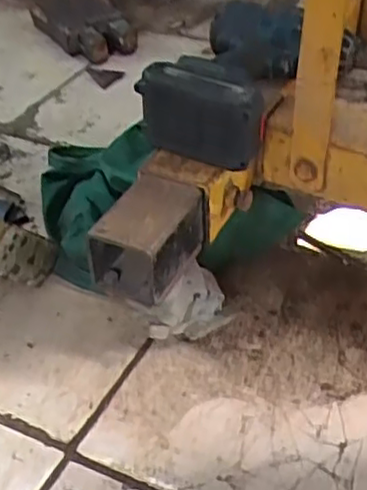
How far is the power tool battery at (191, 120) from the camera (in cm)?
60.6
